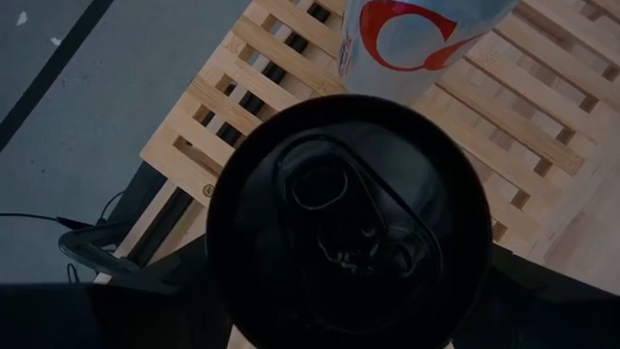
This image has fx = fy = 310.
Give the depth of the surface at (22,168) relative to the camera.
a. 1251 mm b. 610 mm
a.
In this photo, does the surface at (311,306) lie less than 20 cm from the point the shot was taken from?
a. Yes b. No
a.
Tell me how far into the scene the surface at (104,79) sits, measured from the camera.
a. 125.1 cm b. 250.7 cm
a.
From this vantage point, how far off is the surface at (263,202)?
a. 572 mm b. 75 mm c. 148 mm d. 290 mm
b.
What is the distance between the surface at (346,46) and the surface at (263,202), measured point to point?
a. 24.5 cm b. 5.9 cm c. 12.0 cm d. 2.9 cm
c.
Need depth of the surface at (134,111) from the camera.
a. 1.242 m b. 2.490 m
a.
